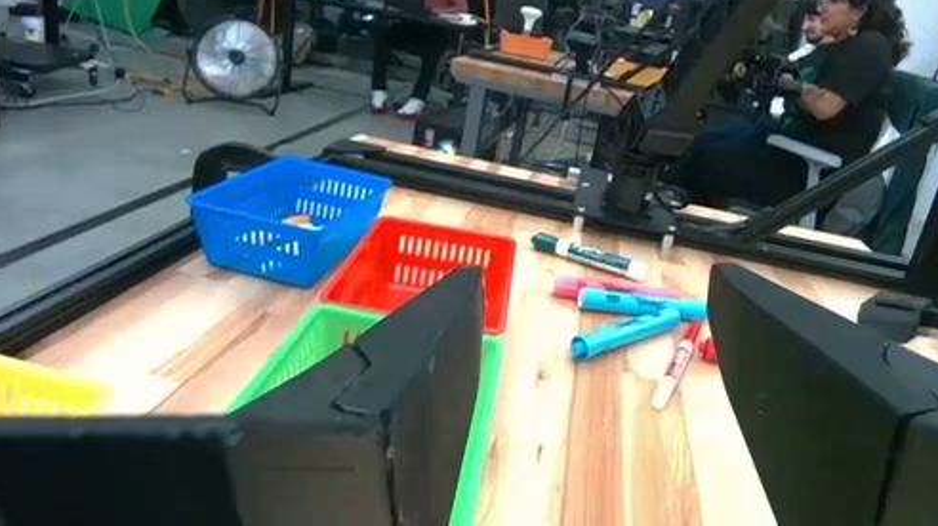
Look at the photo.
Find: distance between gripper tips and the blue marker at pixel (593, 343).

I'd put it at 36.8 cm.

